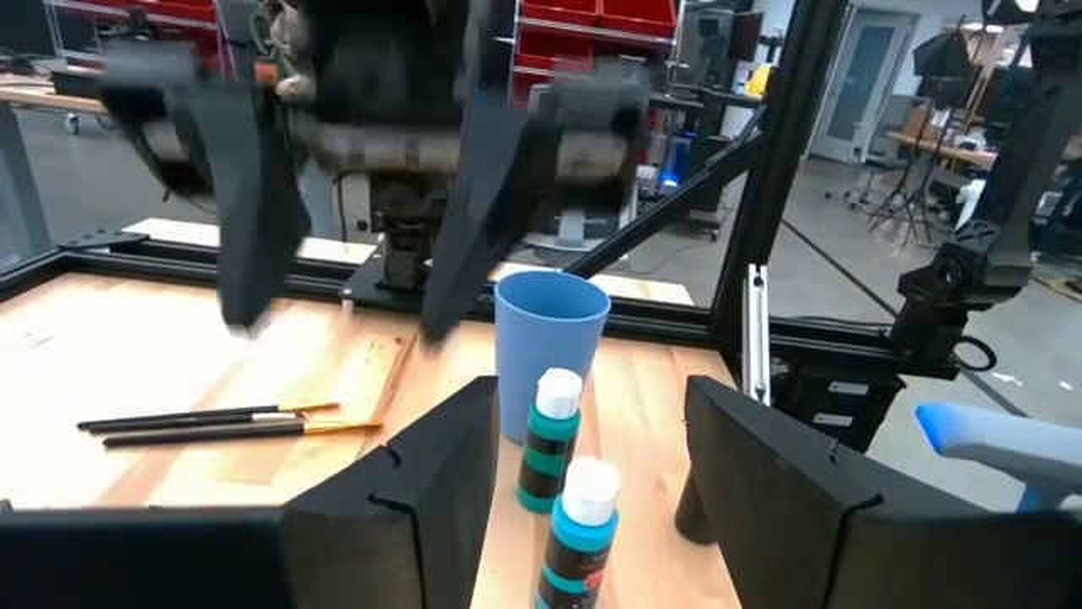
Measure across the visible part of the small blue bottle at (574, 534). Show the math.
True size: about 3.0 cm
Opposite edges: (552, 530), (610, 542)
Size in pixels = sqrt((610 - 552)^2 + (542 - 530)^2) = 59 px
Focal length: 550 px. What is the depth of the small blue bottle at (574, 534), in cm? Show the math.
Distance = focal length * true size / size in pixels = 550 * 3.0 / 59 = 28.0 cm
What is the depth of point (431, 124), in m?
0.193
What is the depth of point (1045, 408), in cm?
236.7
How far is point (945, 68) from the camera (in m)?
4.398
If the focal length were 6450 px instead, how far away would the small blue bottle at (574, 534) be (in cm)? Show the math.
Distance = focal length * true size / size in pixels = 6450 * 3.0 / 59 = 328.0 cm
